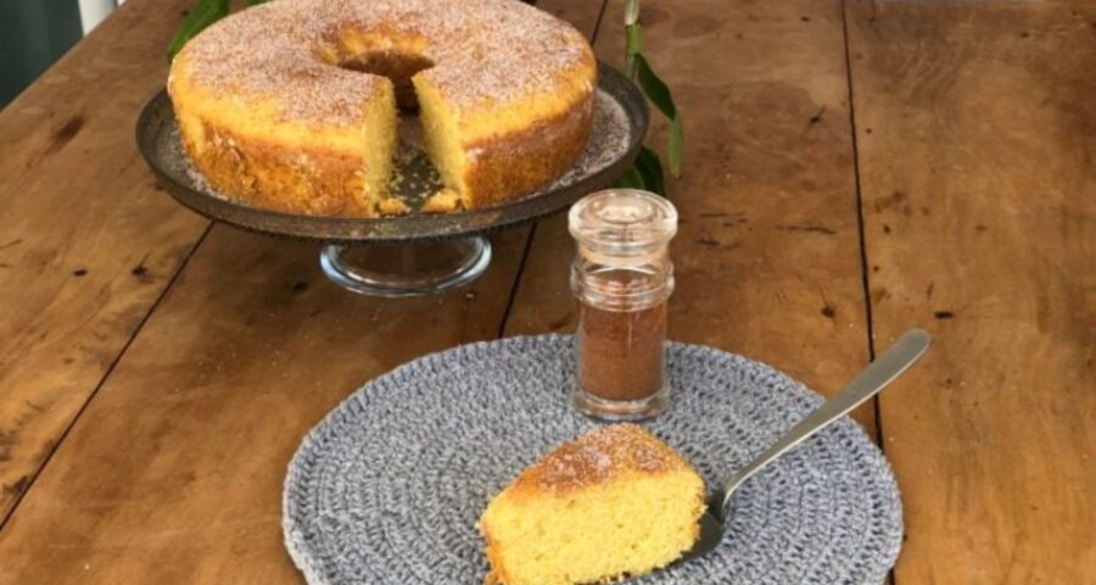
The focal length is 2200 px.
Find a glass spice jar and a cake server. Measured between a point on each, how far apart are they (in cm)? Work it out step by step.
Glass spice jar: at (621, 301), depth ~ 115.5 cm
Cake server: at (811, 427), depth ~ 111.1 cm
Offset across the image ~ 11.3 cm
Depth offset = 115.5 - 111.1 = 4.4 cm
Distance = sqrt(offset across the image**2 + depth offset**2) = sqrt(11.3**2 + 4.4**2) = 12.1 cm
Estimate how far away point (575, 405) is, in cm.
117.7
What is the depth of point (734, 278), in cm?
133.7
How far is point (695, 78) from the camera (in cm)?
164.4
